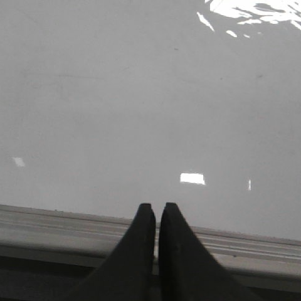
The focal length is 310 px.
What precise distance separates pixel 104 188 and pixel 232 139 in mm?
75

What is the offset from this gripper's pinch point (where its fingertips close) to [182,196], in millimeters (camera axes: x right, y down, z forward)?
(14, -4, 52)

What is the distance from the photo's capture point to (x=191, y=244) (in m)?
0.085

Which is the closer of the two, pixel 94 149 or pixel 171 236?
pixel 171 236

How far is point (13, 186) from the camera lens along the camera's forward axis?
172 millimetres

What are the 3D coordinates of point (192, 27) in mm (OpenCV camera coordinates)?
(23, -69, 170)

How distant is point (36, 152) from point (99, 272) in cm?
11.5

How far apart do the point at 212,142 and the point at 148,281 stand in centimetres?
11.0

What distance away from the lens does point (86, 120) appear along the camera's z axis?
172 millimetres

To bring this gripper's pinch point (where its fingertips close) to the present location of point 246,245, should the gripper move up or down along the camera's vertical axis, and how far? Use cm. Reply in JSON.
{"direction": "down", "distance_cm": 2.2}

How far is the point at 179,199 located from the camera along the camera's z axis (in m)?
0.169

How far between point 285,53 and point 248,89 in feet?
0.093

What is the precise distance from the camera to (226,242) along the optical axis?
6.60 inches

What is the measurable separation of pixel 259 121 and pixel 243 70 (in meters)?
0.030

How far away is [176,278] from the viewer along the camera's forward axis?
0.071 metres

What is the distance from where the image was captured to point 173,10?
0.171 metres

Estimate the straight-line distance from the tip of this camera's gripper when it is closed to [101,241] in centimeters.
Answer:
6.1

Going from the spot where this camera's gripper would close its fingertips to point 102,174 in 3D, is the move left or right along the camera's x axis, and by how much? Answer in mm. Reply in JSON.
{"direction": "left", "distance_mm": 29}

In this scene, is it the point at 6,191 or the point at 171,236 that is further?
the point at 6,191

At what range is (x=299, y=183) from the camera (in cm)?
16.6

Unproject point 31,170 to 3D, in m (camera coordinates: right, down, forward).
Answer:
(-0.065, 0.011, 0.172)

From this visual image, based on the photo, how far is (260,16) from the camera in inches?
6.64

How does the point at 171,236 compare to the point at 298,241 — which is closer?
the point at 171,236

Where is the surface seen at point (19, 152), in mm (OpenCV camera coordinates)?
(-72, 1, 173)

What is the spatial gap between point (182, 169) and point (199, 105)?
0.037m
